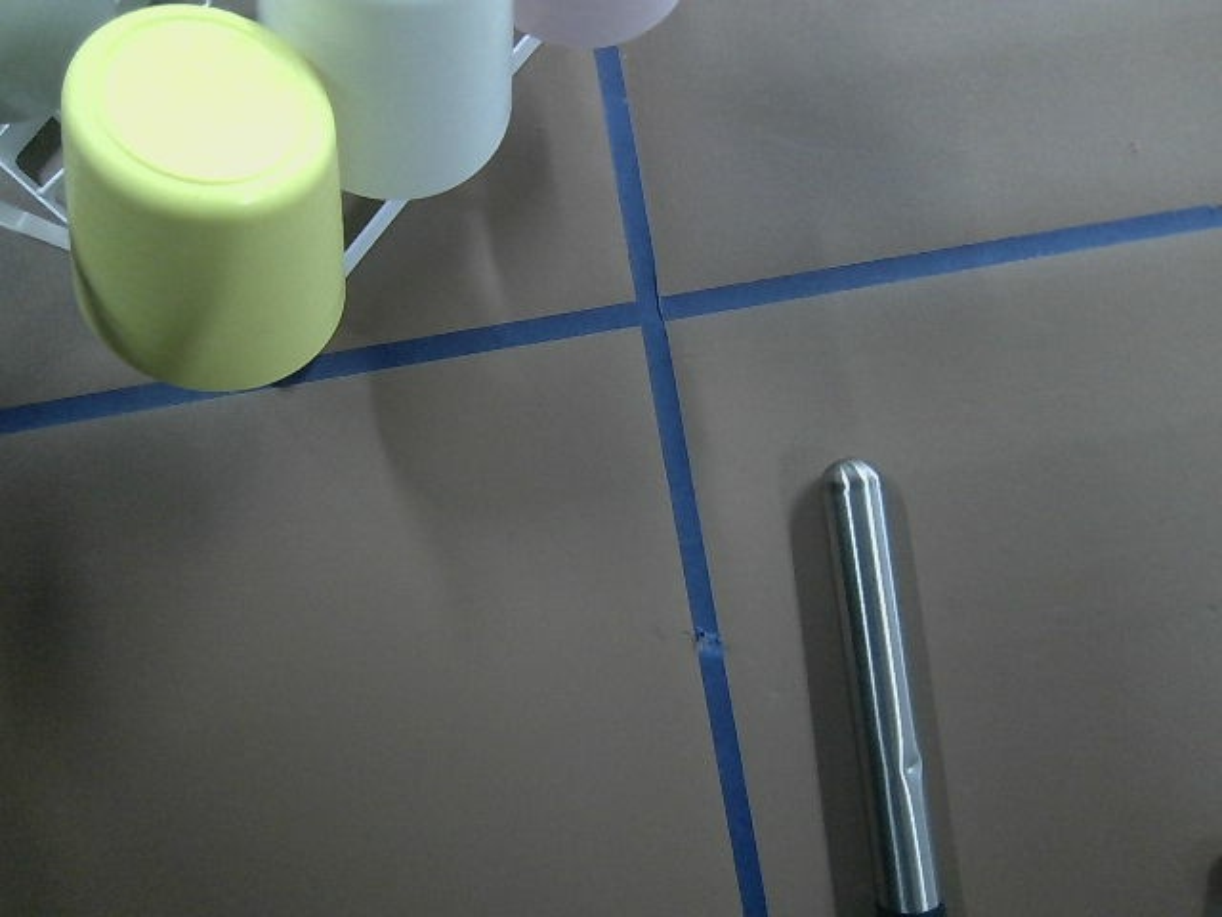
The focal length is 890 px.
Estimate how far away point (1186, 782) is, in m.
0.360
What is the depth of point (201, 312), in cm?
22.2
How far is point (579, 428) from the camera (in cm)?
35.0
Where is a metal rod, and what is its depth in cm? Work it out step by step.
Position in the image: (905, 868)
Edges: (857, 692), (908, 684)
Size in pixels = sqrt((908 - 857)^2 + (692 - 684)^2) = 52 px
Actual size: about 1.9 cm
Distance = focal length * actual size / size in pixels = 890 * 1.9 / 52 = 32.5 cm
